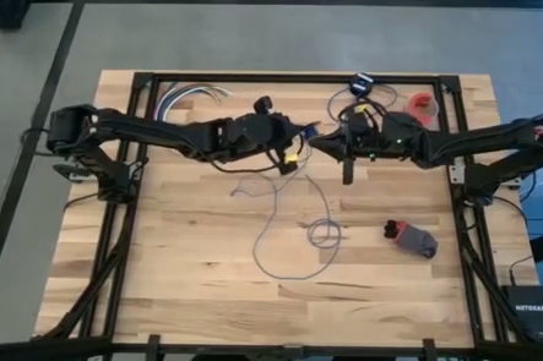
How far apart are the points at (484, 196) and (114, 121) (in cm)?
82.0
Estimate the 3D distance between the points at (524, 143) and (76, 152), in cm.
80.4
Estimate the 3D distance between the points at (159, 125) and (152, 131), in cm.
2.0
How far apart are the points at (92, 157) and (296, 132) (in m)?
0.432
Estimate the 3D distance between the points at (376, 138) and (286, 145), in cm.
19.9
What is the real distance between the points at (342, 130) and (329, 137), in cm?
3.4
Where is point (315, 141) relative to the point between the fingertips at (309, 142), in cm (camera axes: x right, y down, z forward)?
1.3, -0.3, -0.9
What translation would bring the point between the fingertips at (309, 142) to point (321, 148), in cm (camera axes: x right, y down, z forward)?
2.7, 1.4, -0.7
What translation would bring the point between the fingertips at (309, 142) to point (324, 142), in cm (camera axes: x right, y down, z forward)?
3.2, 0.0, -1.7
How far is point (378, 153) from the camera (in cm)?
83.5
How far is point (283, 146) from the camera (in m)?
0.870
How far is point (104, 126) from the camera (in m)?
0.679
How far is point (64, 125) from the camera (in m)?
0.687
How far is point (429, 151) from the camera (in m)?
0.804
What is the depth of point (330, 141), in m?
0.854
